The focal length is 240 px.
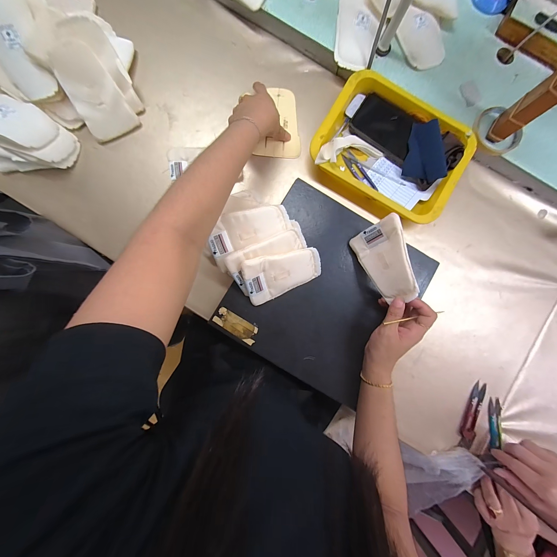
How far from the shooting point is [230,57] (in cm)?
45.0

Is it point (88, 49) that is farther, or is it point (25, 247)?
point (88, 49)

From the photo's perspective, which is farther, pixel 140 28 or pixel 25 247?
pixel 140 28

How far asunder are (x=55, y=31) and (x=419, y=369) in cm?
82.0

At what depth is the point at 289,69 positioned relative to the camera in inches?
17.68

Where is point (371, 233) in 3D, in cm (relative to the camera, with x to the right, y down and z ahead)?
(15.0, -7.3, 37.9)

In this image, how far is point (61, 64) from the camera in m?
0.372

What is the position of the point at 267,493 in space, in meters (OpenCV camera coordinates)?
(-0.009, 0.173, 0.190)

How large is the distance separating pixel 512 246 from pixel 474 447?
380 mm

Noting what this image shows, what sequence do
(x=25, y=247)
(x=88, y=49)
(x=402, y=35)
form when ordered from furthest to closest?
(x=402, y=35)
(x=88, y=49)
(x=25, y=247)

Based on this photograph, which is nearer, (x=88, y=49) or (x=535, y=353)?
(x=88, y=49)

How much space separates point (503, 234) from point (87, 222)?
2.551 ft

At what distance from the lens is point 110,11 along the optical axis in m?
0.453

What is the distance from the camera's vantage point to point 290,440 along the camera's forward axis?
256 millimetres

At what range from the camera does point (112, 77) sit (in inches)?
15.65

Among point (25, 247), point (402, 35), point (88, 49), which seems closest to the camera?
point (25, 247)

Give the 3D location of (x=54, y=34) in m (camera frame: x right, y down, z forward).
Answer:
(-0.344, -0.376, 0.363)

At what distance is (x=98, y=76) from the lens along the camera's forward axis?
38.9 centimetres

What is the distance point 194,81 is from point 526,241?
703mm

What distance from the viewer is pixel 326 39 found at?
42.9 cm

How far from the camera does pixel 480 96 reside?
42.8cm

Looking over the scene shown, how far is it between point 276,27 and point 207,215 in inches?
17.65

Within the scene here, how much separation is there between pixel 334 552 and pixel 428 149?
1.798 ft
